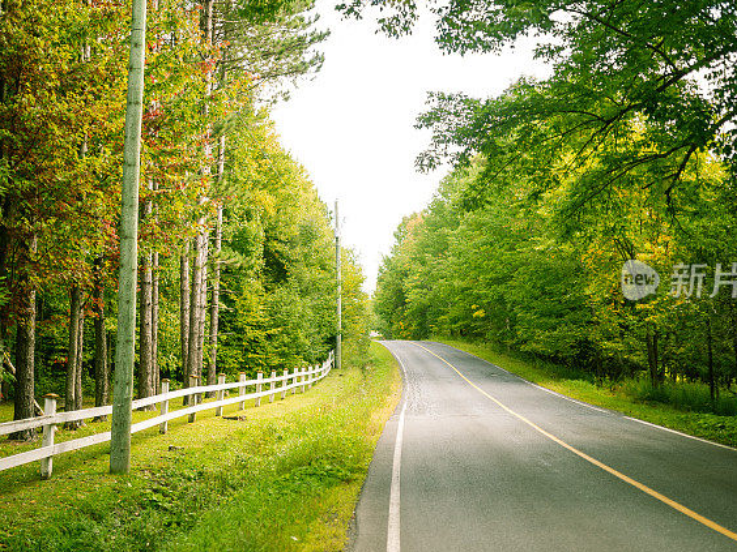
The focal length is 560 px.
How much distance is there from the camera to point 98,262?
1327cm

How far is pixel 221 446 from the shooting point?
11098 mm

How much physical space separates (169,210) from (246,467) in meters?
6.00

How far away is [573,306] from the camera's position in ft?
88.5

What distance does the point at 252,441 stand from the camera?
463 inches

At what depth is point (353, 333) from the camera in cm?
3966

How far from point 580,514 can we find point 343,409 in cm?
1030

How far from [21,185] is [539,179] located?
31.9 feet

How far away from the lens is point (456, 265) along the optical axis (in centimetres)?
4711

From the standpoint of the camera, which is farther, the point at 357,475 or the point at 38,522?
the point at 357,475

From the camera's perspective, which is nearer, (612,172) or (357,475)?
(357,475)

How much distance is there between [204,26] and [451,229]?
1709 inches

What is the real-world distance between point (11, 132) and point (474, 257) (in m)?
33.0

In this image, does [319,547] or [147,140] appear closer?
[319,547]

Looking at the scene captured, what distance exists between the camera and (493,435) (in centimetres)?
1223

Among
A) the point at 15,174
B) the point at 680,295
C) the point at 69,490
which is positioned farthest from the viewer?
the point at 680,295

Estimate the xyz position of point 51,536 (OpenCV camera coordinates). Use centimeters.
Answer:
(-352, 291, 633)

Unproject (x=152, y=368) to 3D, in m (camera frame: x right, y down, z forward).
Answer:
(-5.35, 2.31, 14.04)

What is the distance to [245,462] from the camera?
9916 millimetres

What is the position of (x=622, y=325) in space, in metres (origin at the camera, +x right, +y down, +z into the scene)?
(11.09, 2.17, 23.91)

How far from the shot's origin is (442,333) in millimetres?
64998

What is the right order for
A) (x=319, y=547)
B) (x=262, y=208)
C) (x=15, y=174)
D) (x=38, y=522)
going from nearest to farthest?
(x=319, y=547), (x=38, y=522), (x=15, y=174), (x=262, y=208)

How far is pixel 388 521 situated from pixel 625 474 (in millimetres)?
4199
